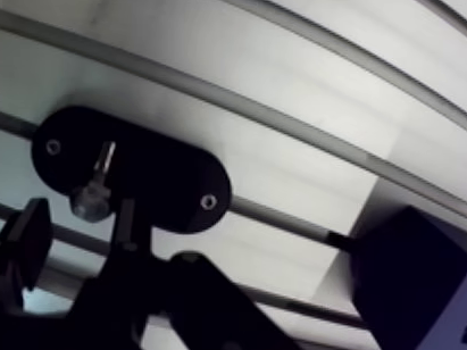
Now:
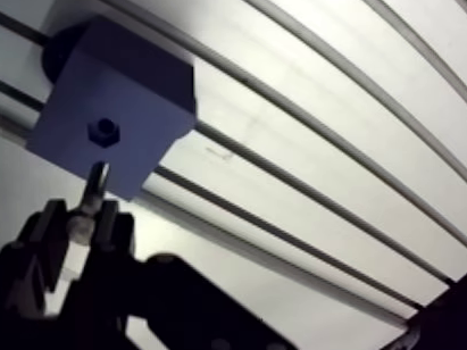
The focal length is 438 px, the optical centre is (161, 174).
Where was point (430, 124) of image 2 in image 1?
out of view
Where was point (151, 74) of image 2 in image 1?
out of view
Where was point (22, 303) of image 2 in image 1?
on the gripper
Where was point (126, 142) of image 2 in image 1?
out of view
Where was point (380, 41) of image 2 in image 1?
out of view
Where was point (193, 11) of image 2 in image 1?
out of view
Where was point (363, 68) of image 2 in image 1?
out of view
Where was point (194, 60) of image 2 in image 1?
out of view
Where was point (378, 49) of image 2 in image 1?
out of view
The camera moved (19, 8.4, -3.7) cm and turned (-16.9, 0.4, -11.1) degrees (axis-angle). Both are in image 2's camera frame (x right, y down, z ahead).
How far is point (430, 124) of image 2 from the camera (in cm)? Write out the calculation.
Same point in image 1: out of view, so can't triangulate
Depth by eye: about 29.9 cm
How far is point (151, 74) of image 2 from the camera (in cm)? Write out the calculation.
Same point in image 1: out of view, so can't triangulate
Depth by eye: about 24.3 cm
